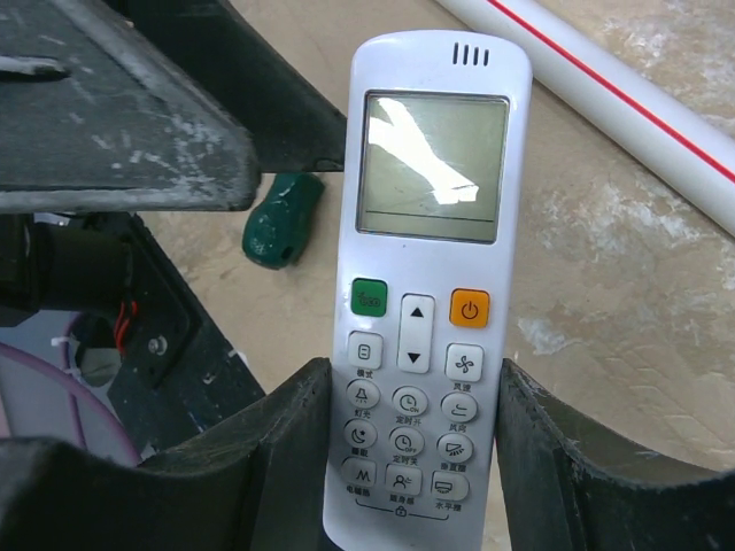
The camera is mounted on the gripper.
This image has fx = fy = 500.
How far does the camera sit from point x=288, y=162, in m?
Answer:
Close to 0.170 m.
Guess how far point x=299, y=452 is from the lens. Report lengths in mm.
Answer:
It's 95 mm away.
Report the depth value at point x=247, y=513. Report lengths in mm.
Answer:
It's roughly 68 mm from the lens.
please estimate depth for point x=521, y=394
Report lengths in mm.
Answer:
It's about 106 mm away.
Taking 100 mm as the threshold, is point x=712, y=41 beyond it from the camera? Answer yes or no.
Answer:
yes
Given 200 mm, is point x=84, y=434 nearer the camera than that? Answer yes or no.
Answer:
no
